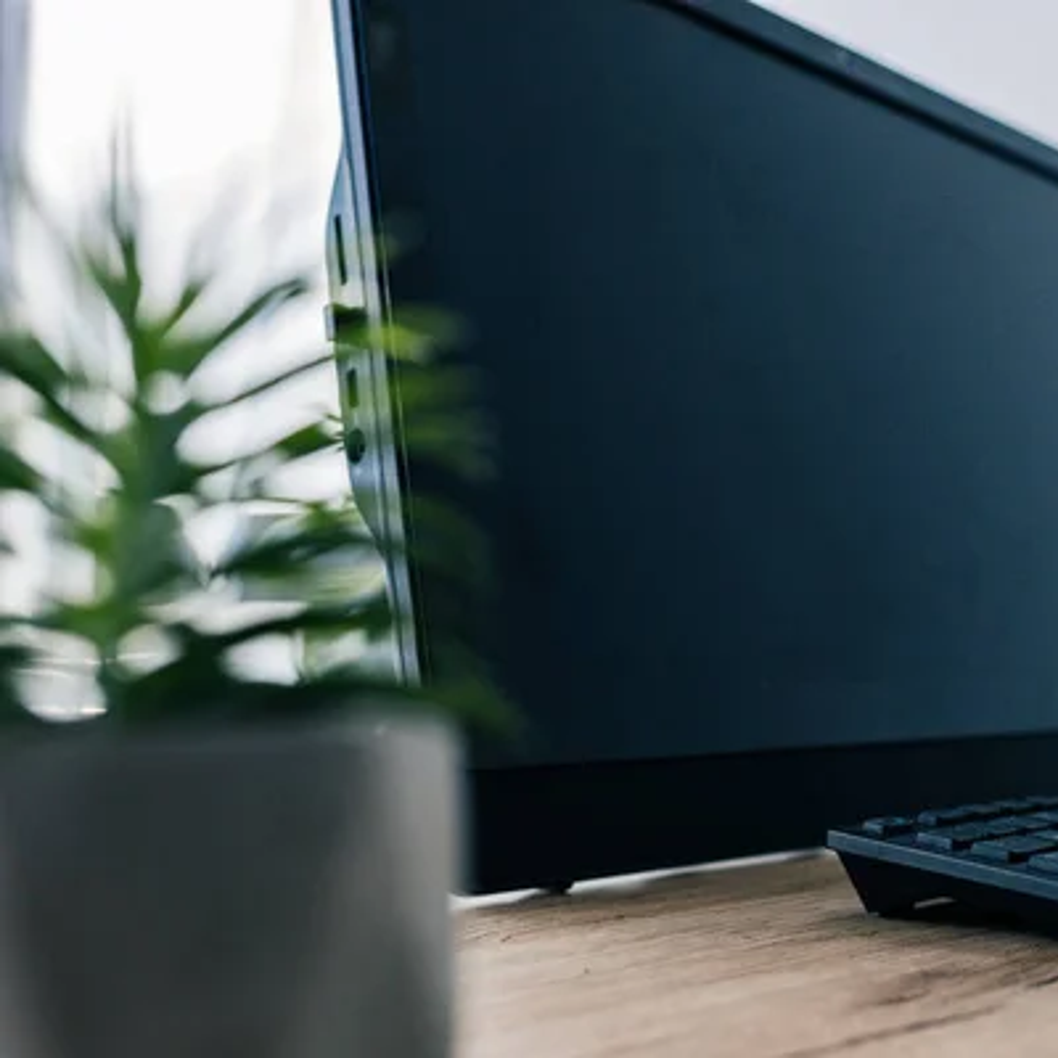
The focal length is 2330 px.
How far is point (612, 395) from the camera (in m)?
0.956
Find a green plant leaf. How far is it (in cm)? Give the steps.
Position in the image: (226, 331)
Edges: (157, 368), (308, 281)
Apparent size = √((308 - 157)² + (368 - 281)²) = 174 px
Actual size ≈ 3.8 cm
Distance from the camera = focal length × actual size / apparent size = 2330 × 3.8 / 174 = 50.9 cm
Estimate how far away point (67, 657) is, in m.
0.495
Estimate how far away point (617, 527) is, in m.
0.938
